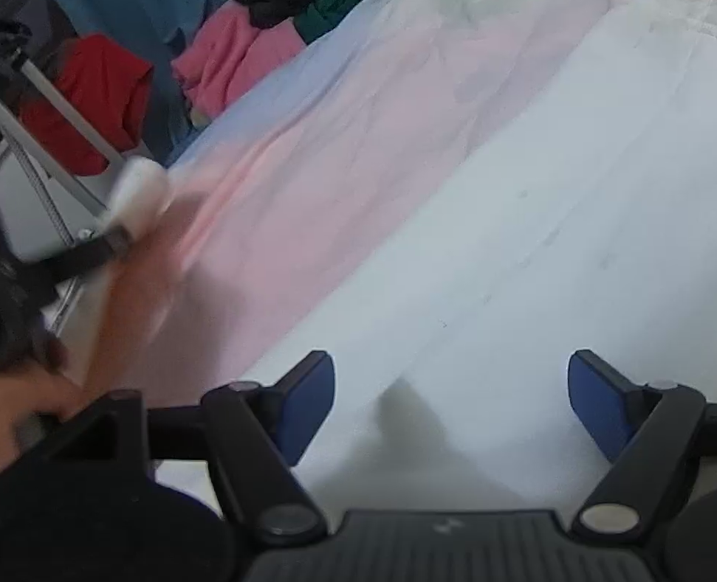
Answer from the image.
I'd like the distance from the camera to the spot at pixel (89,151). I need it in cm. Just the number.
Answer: 121.6
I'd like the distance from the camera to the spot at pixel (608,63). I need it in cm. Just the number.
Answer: 21.4
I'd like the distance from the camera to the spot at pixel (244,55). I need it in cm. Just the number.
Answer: 115.4
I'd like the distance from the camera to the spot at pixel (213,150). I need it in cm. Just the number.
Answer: 44.7
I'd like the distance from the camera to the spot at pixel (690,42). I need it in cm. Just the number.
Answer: 19.2
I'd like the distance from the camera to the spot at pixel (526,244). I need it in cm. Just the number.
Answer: 19.1
